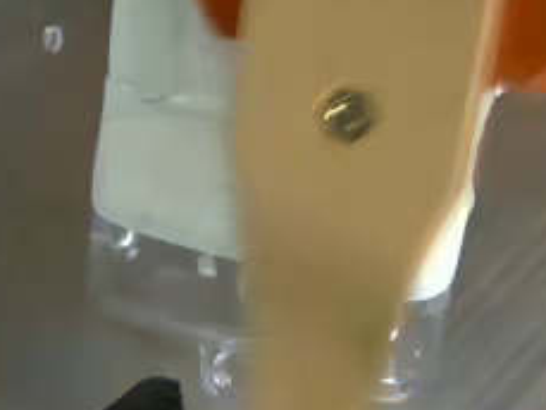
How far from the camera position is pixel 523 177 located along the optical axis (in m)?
0.168

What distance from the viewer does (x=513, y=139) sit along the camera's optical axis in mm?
165

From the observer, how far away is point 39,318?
0.195 metres

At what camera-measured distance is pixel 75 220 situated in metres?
0.185

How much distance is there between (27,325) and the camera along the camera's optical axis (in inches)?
7.71

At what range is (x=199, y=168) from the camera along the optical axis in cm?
12.9

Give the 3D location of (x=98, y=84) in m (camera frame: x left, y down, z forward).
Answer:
(0.037, -0.026, 0.174)

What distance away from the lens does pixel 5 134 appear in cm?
18.0

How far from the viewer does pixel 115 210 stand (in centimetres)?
14.2

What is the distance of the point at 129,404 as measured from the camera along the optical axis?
0.089m

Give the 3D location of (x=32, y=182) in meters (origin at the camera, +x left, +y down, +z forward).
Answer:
(0.053, -0.006, 0.183)

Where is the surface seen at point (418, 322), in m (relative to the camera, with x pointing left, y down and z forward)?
(-0.035, 0.028, 0.183)
